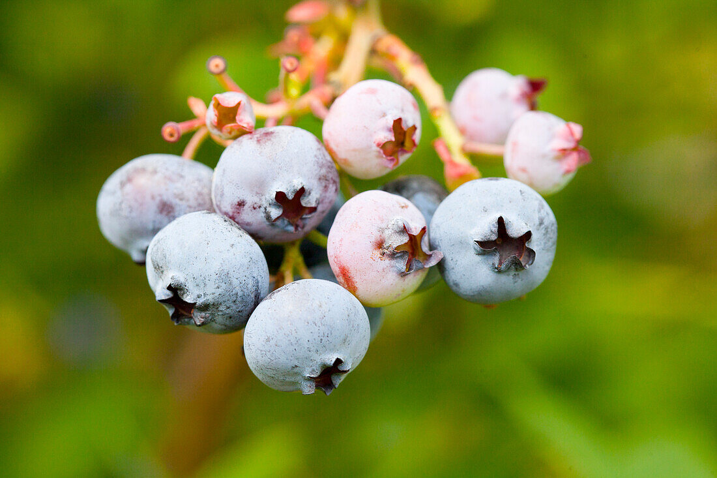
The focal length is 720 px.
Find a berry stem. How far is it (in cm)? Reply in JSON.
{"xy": [434, 107], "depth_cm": 9.8}
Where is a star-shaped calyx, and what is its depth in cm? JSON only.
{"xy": [510, 249], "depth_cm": 8.1}
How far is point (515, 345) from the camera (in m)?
0.141
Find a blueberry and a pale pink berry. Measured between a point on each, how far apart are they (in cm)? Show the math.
Blueberry: at (495, 240), depth ≈ 8.0 cm
Pale pink berry: at (379, 248), depth ≈ 7.8 cm
Offset across the image ≈ 1.3 cm
Depth offset = 8.0 - 7.8 = 0.2 cm
Distance = √(offset across the image² + depth offset²) = √(1.3² + 0.2²) = 1.3 cm
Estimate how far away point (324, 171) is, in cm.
8.2
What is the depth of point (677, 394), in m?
0.130
